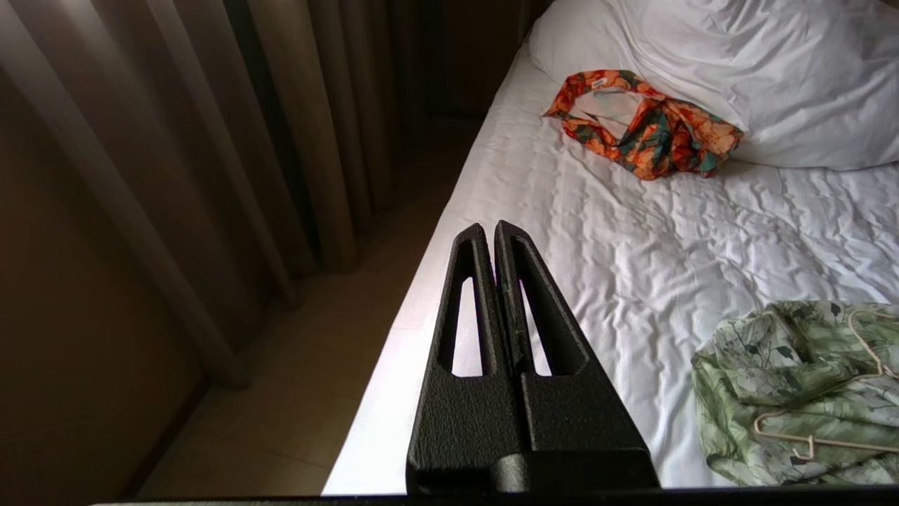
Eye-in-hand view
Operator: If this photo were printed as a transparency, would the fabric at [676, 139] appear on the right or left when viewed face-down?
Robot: left
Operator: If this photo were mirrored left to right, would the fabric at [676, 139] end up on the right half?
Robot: no
